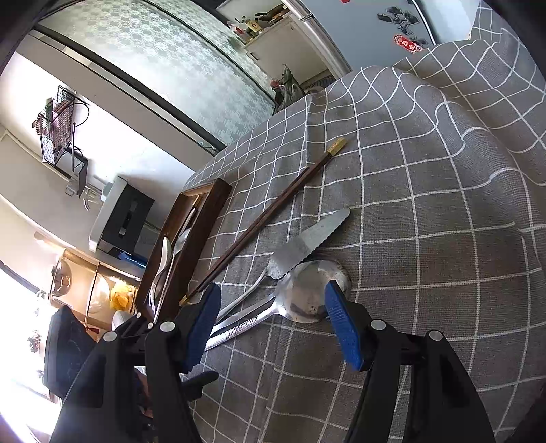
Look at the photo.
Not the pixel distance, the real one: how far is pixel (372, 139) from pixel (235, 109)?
120.8 centimeters.
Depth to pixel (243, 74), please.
130.5 centimeters.
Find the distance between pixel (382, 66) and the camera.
15.7 centimeters.
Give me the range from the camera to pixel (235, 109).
113.0 centimeters.
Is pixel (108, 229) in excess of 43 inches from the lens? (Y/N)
N.
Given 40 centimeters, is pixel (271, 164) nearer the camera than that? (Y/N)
Y.
